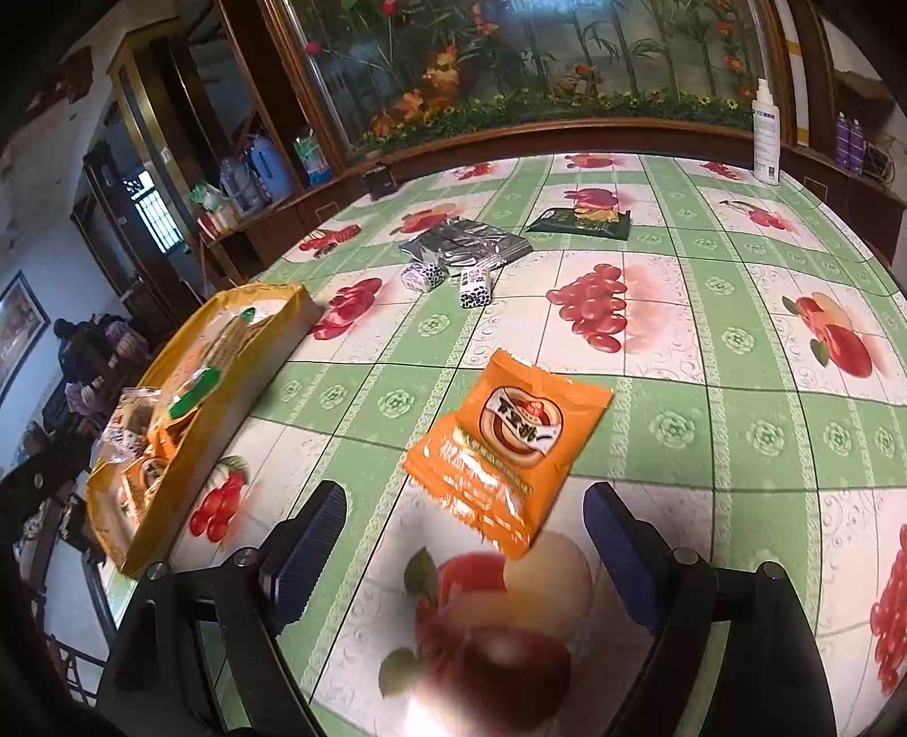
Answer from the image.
The distance from the camera to the orange snack packet seen at (496, 459) is 5.6 inches.
From the image, the width of the orange snack packet seen at (496, 459) is estimated at 2.2 inches.
A string stretched from the dark green packet seen at (559, 218) to the orange snack packet seen at (496, 459) would measure 9.7 inches.
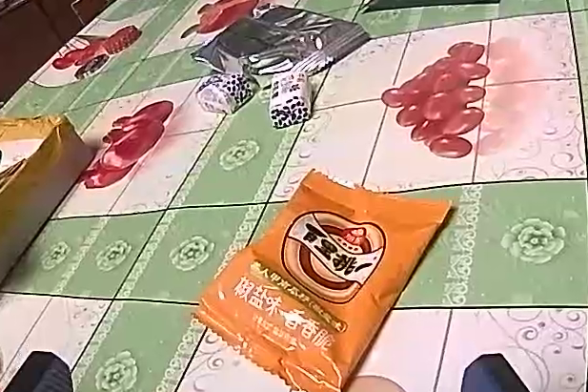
The distance from the camera to the orange foil packet is 7.7 inches.
From the image, the width of the orange foil packet is estimated at 2.1 inches.
